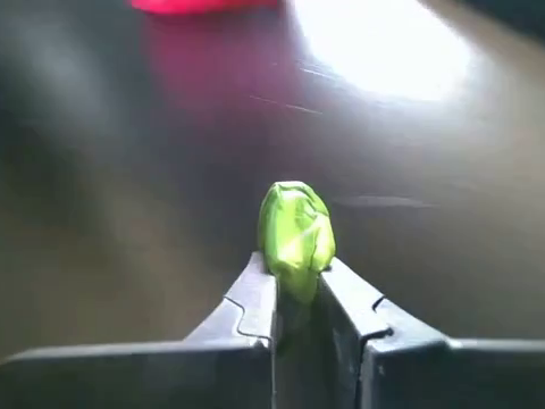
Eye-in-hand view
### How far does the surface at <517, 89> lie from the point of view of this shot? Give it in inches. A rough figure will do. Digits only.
7

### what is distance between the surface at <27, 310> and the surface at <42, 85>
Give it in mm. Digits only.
142

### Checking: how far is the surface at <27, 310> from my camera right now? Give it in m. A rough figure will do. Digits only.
0.14

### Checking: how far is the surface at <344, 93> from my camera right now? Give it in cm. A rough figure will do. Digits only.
19

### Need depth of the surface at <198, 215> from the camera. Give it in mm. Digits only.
161

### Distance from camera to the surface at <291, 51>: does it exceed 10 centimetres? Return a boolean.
true

